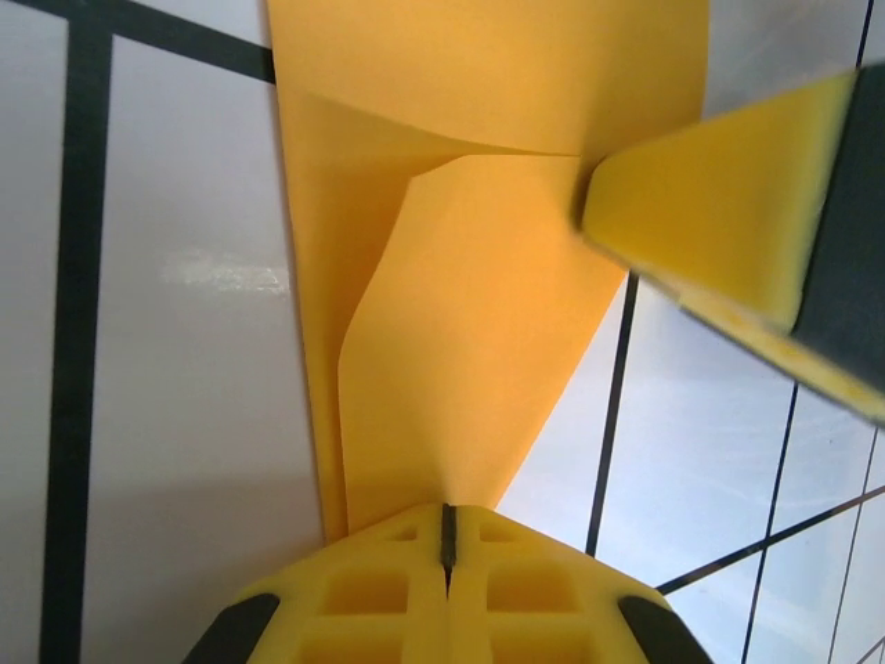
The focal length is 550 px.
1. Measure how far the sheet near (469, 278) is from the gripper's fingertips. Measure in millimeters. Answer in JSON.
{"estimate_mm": 44}
